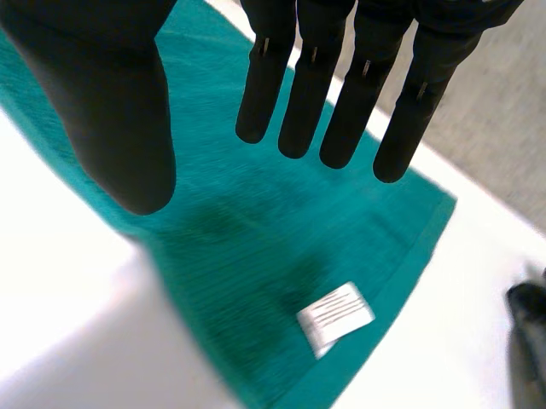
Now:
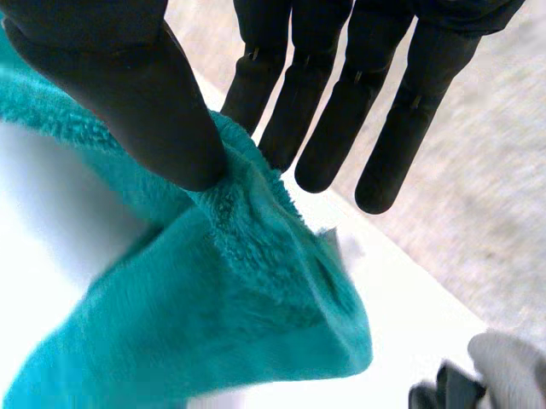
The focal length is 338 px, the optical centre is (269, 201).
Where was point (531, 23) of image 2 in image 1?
out of view
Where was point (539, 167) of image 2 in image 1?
out of view
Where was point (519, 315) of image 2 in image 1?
out of view
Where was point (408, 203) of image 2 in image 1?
[466, 107]
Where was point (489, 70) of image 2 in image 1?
out of view
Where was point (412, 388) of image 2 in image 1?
[510, 290]
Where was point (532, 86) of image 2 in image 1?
out of view
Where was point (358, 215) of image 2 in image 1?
hidden
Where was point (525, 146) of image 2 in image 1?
out of view
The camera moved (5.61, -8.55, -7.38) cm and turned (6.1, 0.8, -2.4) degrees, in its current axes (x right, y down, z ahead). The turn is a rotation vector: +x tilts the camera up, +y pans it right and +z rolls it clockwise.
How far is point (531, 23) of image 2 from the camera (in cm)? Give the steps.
Same point in image 1: out of view, so can't triangulate
Depth ≈ 47.1 cm
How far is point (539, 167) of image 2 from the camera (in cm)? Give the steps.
Same point in image 1: out of view, so can't triangulate
Depth ≈ 50.7 cm
